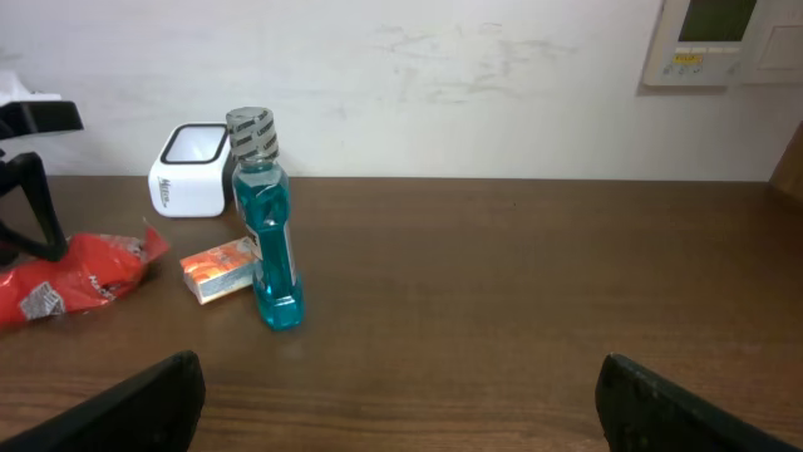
<question>What distance lies between the red bag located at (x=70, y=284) and the tips of the gripper?</question>
<answer>37.2 cm</answer>
<question>I need the approach-axis distance from the fingertips to the bottle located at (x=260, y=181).</question>
<answer>19.3 cm</answer>
<question>In order to align with the bottle, should the arm translate left or right?</question>
<answer>left</answer>
